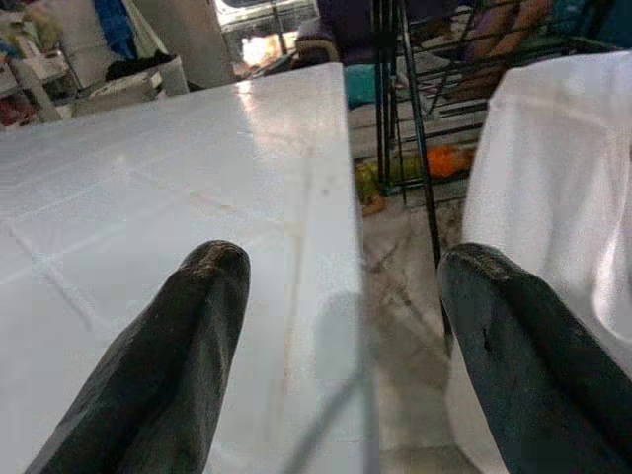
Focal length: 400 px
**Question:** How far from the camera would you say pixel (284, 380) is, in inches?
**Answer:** The camera is separated from pixel (284, 380) by 6.0 in.

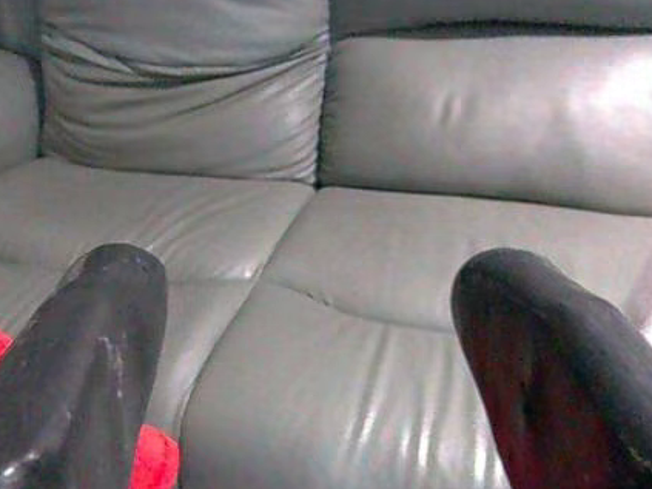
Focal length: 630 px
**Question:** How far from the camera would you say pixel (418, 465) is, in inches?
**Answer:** The camera is separated from pixel (418, 465) by 20.9 in.

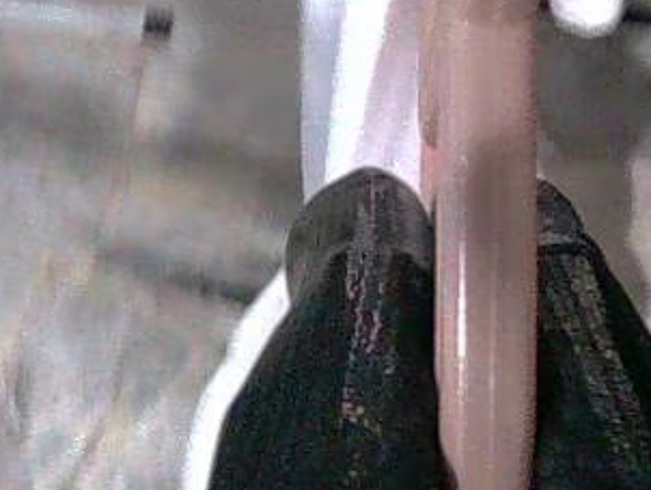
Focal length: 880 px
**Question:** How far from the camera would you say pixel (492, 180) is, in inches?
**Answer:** The camera is separated from pixel (492, 180) by 2.4 in.

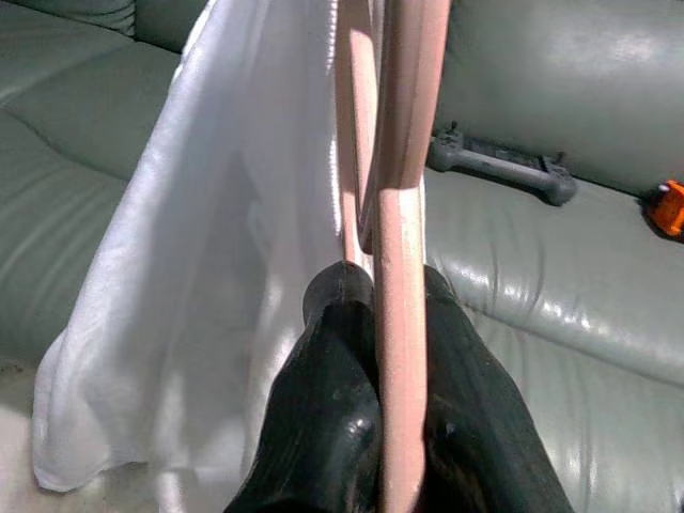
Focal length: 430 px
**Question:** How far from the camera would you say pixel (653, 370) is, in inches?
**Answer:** The camera is separated from pixel (653, 370) by 19.2 in.

